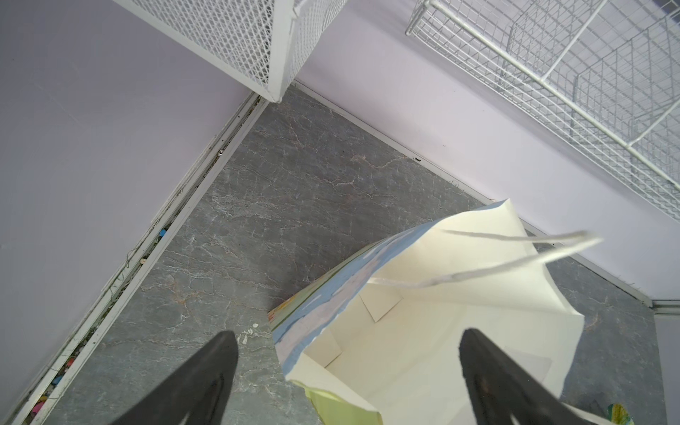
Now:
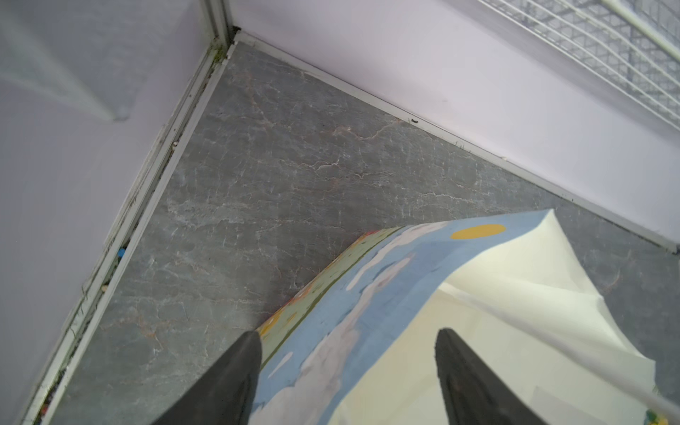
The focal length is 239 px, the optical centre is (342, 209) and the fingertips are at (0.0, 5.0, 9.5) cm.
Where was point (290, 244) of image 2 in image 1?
[307, 243]
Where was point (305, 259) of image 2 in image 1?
[318, 258]
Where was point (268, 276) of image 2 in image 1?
[286, 267]
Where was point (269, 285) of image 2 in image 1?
[285, 275]
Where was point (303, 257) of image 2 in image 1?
[317, 255]
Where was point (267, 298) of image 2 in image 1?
[283, 286]
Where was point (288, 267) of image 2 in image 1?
[303, 262]
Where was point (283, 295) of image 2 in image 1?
[297, 286]
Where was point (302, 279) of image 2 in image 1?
[314, 274]
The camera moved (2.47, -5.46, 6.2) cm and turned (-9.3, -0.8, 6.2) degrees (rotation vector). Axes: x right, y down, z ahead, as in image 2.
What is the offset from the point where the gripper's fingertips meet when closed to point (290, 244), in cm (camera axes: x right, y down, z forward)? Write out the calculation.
Same point in image 1: (307, 243)
Lens distortion: small
With the camera's turn undone = (307, 243) rotated by (9.3, 0.8, -6.2) degrees = (313, 207)
Shift in y = 207 - 244 = -37 px
Pixels from centre = 207 - 209 = -2 px
Depth = (focal length × move down - pixels from centre × move ahead) / shift = (239 × (-5.46) - (-2) × 6.2) / (-37) = (-1304.94 - (-12.4)) / (-37) = -1292.54 / (-37) = 34.9 cm
Right of the camera ≈ -7.6 cm
Down from the camera ≈ 4.7 cm
Offset = (right, down, depth) - fingertips = (-7.6, 4.7, 34.9) - (0.0, 5.0, 9.5) = (-7.6, -0.3, 25.4) cm
Between the fingers? no
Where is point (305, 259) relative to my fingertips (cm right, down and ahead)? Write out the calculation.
Same point in image 1: (318, 258)
Lens distortion: small
With the camera's turn undone = (318, 258) rotated by (9.3, 0.8, -6.2) degrees = (325, 221)
Shift in y = 221 - 259 = -38 px
Pixels from centre = 221 - 209 = 12 px
Depth = (focal length × move down - pixels from centre × move ahead) / shift = (239 × (-5.46) - 12 × 6.2) / (-38) = (-1304.94 - 74.4) / (-38) = -1379.34 / (-38) = 36.3 cm
Right of the camera ≈ -5.6 cm
Down from the camera ≈ 7.1 cm
Offset = (right, down, depth) - fingertips = (-5.6, 7.1, 36.3) - (0.0, 5.0, 9.5) = (-5.6, 2.1, 26.8) cm
Between the fingers? no
